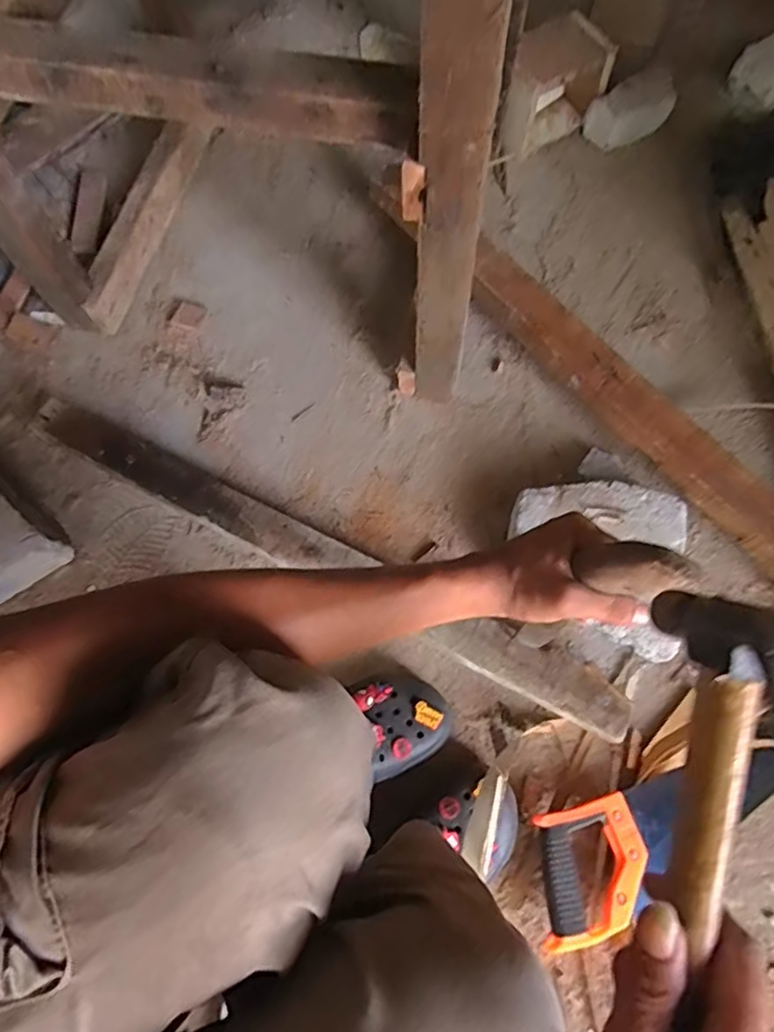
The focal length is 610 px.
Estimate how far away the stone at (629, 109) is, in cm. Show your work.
Edges: (583, 137), (673, 81)
Physical size ≈ 16.9 cm
Size in the image = √((673 − 583)² + (137 − 81)²) = 106 px
Distance from the camera = focal length × physical size ÷ size in the image = 610 × 16.9 ÷ 106 = 97.3 cm
